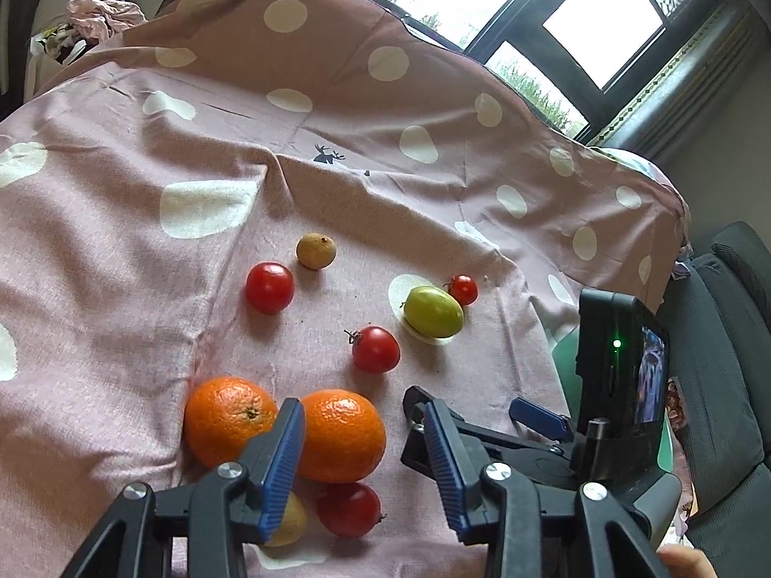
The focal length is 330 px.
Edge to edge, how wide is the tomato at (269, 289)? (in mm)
28 mm
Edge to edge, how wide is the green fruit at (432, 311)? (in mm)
47 mm
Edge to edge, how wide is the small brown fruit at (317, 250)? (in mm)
27 mm
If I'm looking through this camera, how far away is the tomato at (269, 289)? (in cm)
18 cm
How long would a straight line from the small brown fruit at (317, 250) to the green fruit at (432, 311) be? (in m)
0.09 m
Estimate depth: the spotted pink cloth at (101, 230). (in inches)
6 in
